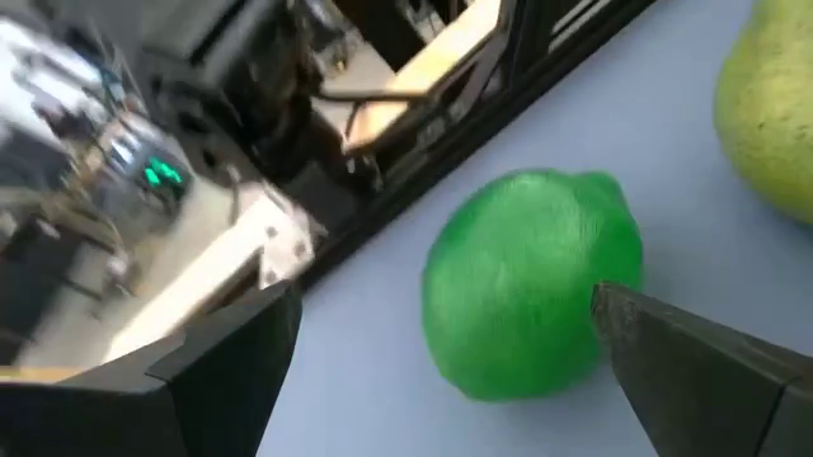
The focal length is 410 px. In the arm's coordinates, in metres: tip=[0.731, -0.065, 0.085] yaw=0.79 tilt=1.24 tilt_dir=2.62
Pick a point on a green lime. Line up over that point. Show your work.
Green lime: pixel (526, 298)
Spot straight below the gripper: (489, 339)
Offset right in the picture ≈ 0.015 m
Offset up in the picture ≈ 0.006 m
Picture right, in the arm's axes = (cos(yaw), sin(yaw)) = (cos(0.79), sin(0.79)) = (0.704, 0.710)
Picture up, in the arm's axes = (-sin(yaw), cos(yaw)) = (-0.710, 0.704)
Move = offset right × picture right + offset up × picture up = 0.015 × (0.704, 0.710) + 0.006 × (-0.710, 0.704) = (0.006, 0.015) m
New position = tip + move = (0.731, -0.065) + (0.006, 0.015) = (0.737, -0.050) m
Length of the move = √(0.006² + 0.015²) = 0.016 m
Lined up to begin with (within 0.02 m)? 0.016 < 0.02, so yes
